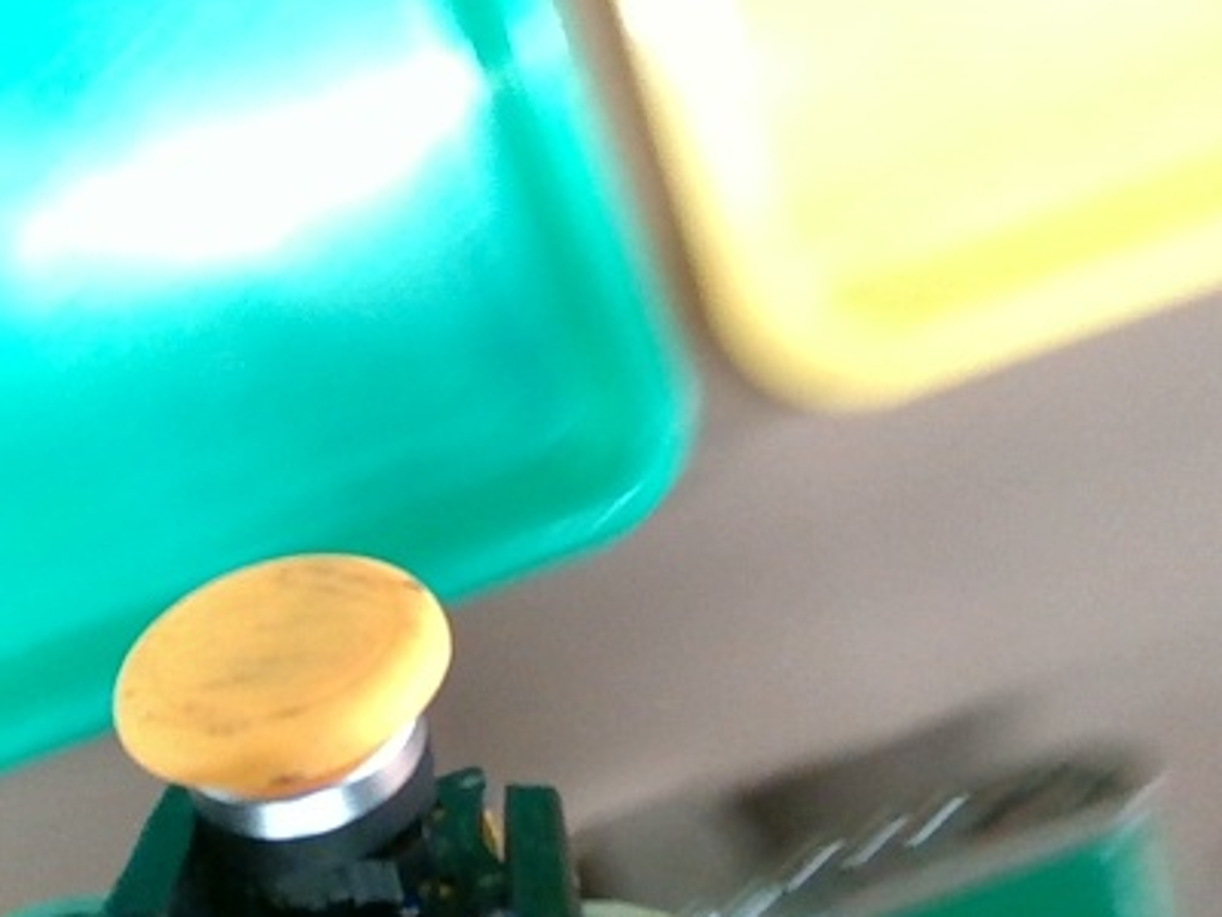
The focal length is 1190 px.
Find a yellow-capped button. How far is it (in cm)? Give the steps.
Pixel: (282, 673)
Edges: (197, 806), (419, 584)
Size in pixels = √((419 - 197)² + (806 - 584)²) = 314 px
Physical size ≈ 3.7 cm
Depth = focal length · physical size / size in pixels = 1190 · 3.7 / 314 = 14.0 cm
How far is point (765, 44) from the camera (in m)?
0.283
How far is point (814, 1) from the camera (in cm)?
28.2
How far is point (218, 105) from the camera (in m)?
0.275
